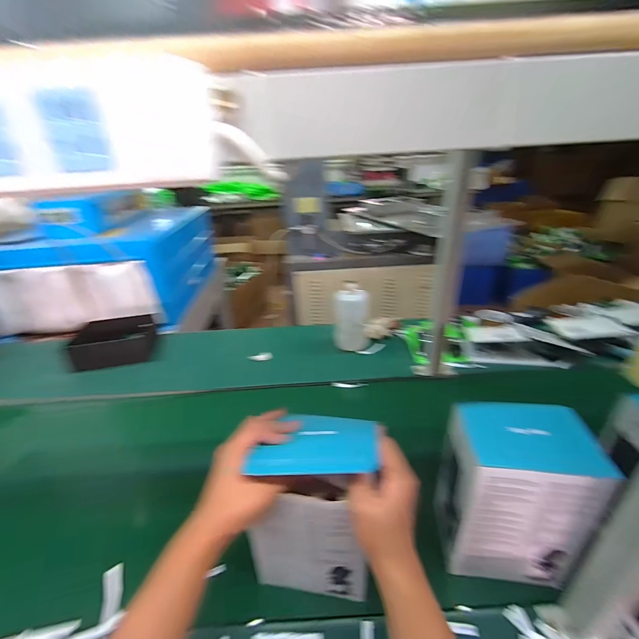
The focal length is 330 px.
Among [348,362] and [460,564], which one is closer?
[460,564]

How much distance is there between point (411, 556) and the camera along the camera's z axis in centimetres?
33.1

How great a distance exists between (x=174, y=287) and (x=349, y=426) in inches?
56.11

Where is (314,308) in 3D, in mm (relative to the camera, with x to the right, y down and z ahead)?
(-35, -72, 2140)

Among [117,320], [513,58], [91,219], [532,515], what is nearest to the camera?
[513,58]

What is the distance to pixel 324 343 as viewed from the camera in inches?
41.00

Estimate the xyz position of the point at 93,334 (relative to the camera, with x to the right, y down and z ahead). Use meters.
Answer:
(-0.764, 0.050, 1.121)

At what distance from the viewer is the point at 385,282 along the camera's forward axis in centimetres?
203.8

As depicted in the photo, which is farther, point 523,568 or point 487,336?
point 487,336

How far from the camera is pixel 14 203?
1.560 m

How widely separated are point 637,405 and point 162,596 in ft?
2.032

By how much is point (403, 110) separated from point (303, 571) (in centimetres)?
53.1

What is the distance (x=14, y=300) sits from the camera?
1.438 metres

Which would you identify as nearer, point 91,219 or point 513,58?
point 513,58

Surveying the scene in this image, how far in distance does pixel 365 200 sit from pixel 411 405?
6.218ft

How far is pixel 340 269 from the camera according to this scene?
203.4 centimetres

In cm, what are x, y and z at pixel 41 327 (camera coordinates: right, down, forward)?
(-124.9, 3.4, 148.9)

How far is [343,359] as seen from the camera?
103.2 cm

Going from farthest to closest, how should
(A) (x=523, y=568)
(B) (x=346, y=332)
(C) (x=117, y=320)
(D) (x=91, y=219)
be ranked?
(D) (x=91, y=219)
(C) (x=117, y=320)
(B) (x=346, y=332)
(A) (x=523, y=568)

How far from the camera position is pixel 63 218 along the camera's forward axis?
138.3 centimetres

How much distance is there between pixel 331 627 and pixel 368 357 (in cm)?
69.1

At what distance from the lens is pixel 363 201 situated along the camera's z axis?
257.3 cm

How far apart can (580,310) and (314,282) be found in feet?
4.377
